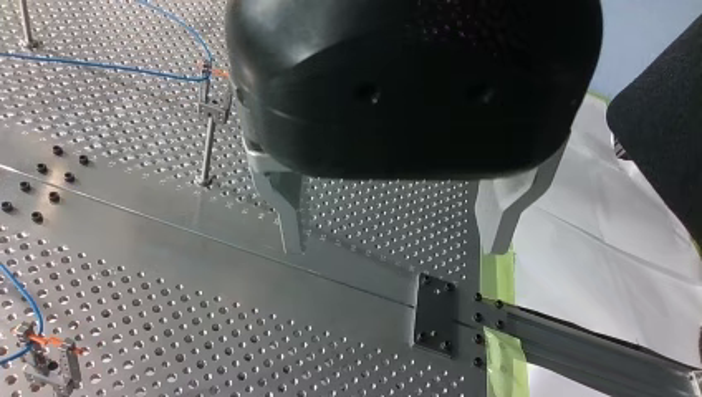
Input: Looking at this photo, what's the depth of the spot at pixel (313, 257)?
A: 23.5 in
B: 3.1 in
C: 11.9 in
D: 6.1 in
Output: A: 23.5 in
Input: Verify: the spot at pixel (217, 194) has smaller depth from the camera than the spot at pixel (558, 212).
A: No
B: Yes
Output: B: Yes
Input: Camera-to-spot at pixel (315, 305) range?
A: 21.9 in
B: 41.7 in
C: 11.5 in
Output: A: 21.9 in
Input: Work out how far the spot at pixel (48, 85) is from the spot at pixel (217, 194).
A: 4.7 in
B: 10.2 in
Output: B: 10.2 in
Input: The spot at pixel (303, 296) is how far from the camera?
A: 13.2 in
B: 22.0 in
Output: B: 22.0 in
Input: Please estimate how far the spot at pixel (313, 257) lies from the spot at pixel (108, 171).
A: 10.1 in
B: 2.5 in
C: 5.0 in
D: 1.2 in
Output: A: 10.1 in
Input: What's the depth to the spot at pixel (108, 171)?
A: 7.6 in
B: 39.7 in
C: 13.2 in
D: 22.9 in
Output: D: 22.9 in
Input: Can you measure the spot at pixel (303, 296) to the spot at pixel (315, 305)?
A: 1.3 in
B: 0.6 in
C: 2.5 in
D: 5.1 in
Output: B: 0.6 in
